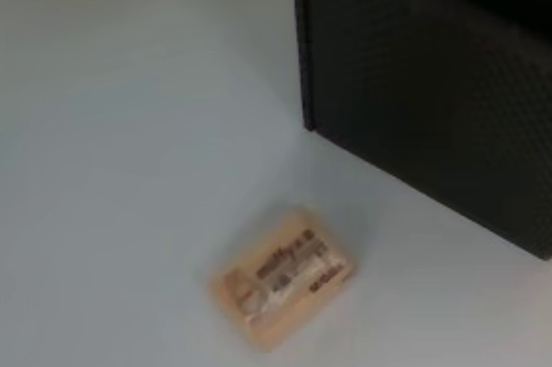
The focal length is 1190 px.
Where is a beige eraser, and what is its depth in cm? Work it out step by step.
Location: (293, 269)
Opposite edges: (233, 320), (333, 237)
Size in the image = sqrt((333 - 233)^2 + (320 - 237)^2) = 130 px
Physical size: about 3.3 cm
Depth = focal length * physical size / size in the image = 1190 * 3.3 / 130 = 30.2 cm
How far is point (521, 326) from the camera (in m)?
0.297
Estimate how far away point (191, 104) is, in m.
0.328
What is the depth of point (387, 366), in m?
0.300
